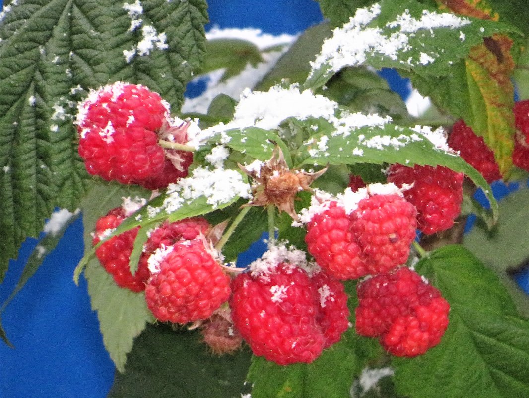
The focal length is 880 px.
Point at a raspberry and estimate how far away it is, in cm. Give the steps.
Location: (129, 136)
Edges: (87, 98), (176, 179)
Span in pixels = sqrt((176 - 87)^2 + (179 - 98)^2) = 120 px
Physical span ≈ 2.4 cm
Depth = focal length * physical span / span in pixels = 880 * 2.4 / 120 = 17.6 cm
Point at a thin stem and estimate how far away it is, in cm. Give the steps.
Location: (231, 228)
Edges: (216, 249), (247, 206)
Span in pixels = sqrt((247 - 216)^2 + (249 - 206)^2) = 53 px
Physical span ≈ 1.1 cm
Depth = focal length * physical span / span in pixels = 880 * 1.1 / 53 = 18.3 cm
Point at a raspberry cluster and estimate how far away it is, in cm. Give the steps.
Location: (289, 311)
Edges: (230, 300), (348, 323)
Span in pixels = sqrt((348 - 230)^2 + (323 - 300)^2) = 120 px
Physical span ≈ 2.5 cm
Depth = focal length * physical span / span in pixels = 880 * 2.5 / 120 = 18.3 cm
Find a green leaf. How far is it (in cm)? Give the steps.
Location: (384, 150)
Edges: (309, 138), (482, 177)
Span in pixels = sqrt((482 - 309)^2 + (177 - 138)^2) = 177 px
Physical span ≈ 3.6 cm
Depth = focal length * physical span / span in pixels = 880 * 3.6 / 177 = 17.9 cm
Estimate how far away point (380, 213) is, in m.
0.171
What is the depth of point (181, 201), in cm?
17.7
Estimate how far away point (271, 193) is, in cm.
17.6
